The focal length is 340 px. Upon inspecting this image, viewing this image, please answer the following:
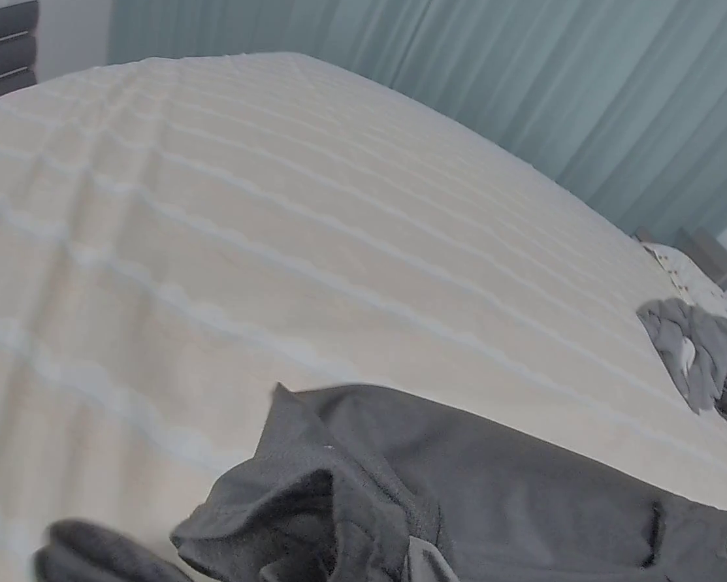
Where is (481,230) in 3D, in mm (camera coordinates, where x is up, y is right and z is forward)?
(84, 154, 441)

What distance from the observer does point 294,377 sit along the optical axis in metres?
0.185

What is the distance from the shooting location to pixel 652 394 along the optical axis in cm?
33.0

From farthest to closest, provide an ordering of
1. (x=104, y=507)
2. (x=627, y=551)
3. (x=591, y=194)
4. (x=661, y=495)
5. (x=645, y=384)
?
(x=591, y=194) > (x=645, y=384) > (x=661, y=495) > (x=627, y=551) > (x=104, y=507)

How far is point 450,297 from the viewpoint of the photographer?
29.7 centimetres

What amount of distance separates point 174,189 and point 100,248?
96mm

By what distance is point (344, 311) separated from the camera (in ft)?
0.779

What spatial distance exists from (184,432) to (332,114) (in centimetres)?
59.9

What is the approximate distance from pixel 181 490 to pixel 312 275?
0.169 m

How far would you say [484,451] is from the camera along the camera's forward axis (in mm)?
172

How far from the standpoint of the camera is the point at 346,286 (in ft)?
0.849

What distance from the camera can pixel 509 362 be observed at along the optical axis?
0.859ft

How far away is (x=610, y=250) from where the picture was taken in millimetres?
758

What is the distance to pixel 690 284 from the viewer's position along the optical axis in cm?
86.2

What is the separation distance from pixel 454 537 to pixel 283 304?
0.565 feet

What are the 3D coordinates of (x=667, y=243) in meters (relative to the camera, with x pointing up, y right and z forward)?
(0.323, 1.490, 1.336)

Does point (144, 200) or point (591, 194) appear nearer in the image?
point (144, 200)

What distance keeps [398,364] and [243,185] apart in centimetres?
22.2

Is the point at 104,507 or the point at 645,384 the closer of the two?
the point at 104,507

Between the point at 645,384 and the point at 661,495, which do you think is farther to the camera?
the point at 645,384

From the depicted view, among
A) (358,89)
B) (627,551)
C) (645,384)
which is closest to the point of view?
(627,551)

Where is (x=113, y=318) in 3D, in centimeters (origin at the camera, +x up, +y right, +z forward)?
(-0.9, -14.1, 17.0)

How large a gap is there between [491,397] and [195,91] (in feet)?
1.979
